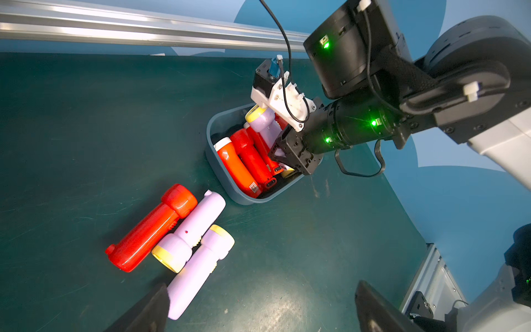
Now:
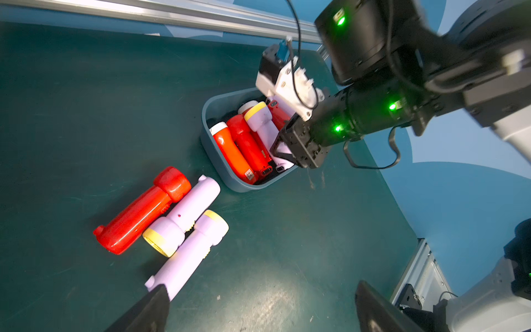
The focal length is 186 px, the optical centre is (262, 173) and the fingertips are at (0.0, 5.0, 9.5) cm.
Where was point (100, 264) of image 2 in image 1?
[112, 281]
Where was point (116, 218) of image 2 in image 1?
[126, 237]
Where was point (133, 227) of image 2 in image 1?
[142, 244]
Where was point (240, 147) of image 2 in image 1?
[244, 161]
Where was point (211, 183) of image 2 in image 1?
[217, 197]
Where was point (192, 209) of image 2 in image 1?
[199, 225]
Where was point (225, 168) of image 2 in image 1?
[230, 182]
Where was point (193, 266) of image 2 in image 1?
[200, 281]
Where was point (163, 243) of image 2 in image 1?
[171, 259]
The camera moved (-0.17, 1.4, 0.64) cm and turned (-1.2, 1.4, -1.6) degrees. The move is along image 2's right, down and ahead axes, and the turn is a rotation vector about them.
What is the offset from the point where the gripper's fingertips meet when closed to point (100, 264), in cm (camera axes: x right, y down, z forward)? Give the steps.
Same point in image 1: (112, 281)
Lens distortion: small, but non-square pixels can throw off triangulation
Depth by eye ≈ 22.9 cm
Right of the camera ≈ -20.1 cm
Down from the camera ≈ 10.4 cm
From the fingertips = (right, down, depth) - fingertips = (-20.1, 10.4, 22.9) - (0.0, 5.0, 9.5) = (-20.1, 5.4, 13.4) cm
Between the fingers? no
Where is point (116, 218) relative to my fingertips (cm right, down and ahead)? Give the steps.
Same point in image 1: (126, 237)
Lens distortion: small, but non-square pixels can throw off triangulation
Depth by eye ≈ 23.0 cm
Right of the camera ≈ -18.2 cm
Down from the camera ≈ 5.2 cm
From the fingertips = (right, down, depth) - fingertips = (-18.2, 5.2, 23.0) - (0.0, 5.0, 9.5) = (-18.2, 0.2, 13.5) cm
Between the fingers? no
